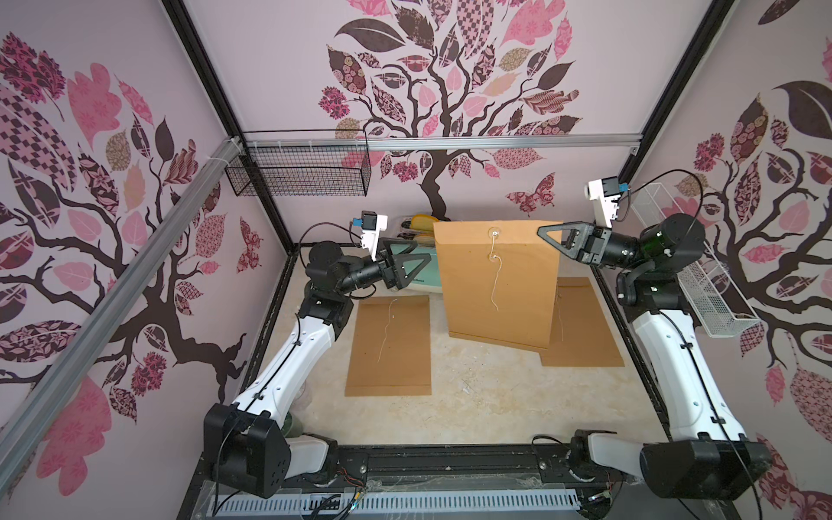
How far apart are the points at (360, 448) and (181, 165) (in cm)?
80.5
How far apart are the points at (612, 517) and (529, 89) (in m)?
1.055
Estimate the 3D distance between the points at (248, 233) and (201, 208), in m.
0.215
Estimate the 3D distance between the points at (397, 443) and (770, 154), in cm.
101.4
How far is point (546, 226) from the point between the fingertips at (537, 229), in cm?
1.6
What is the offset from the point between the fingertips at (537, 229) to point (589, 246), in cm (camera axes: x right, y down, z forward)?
8.4, 3.1, -1.9
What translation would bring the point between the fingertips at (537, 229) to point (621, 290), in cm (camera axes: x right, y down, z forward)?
12.5, 10.7, -4.1
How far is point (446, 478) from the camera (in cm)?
74.0
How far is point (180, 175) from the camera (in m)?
0.720
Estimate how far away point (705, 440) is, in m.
0.385
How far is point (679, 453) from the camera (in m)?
0.396
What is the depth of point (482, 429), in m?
0.811
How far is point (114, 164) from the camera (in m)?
0.567
